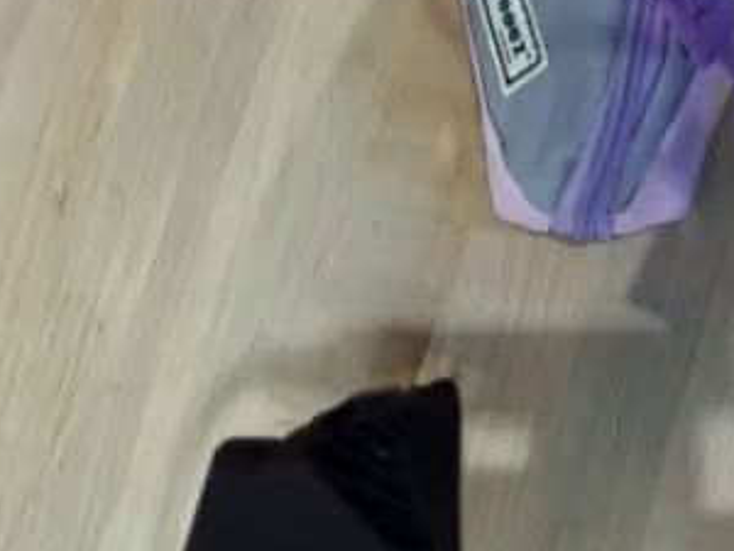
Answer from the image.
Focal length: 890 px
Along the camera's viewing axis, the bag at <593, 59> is 25 centimeters out.
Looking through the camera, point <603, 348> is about 31 centimeters away.
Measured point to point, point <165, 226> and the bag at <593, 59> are 17 centimeters apart.
